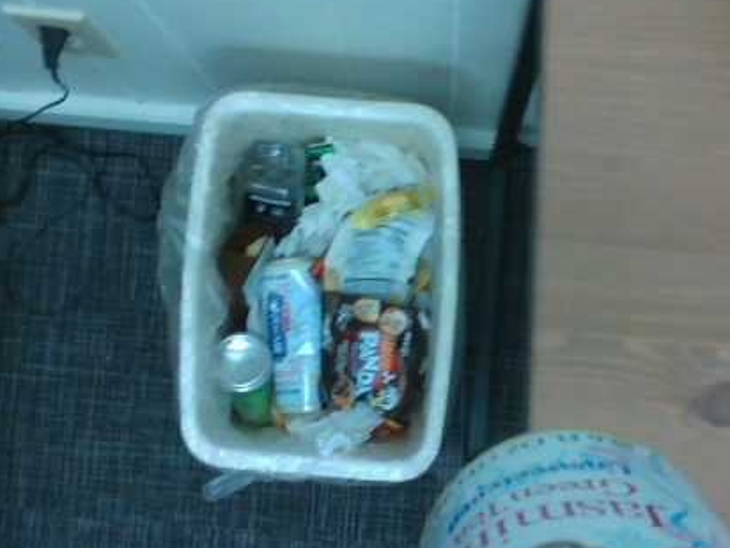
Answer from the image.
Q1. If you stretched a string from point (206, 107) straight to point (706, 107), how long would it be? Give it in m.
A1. Somewhere around 0.542 m.

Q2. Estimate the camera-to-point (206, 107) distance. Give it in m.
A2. About 0.961 m from the camera.

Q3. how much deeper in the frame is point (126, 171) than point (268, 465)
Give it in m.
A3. It's 0.458 m deeper.

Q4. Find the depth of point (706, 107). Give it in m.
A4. It's 0.518 m away.

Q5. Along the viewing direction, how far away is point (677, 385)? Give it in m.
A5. The camera is 0.507 m from point (677, 385).

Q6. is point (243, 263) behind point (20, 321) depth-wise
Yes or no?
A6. no

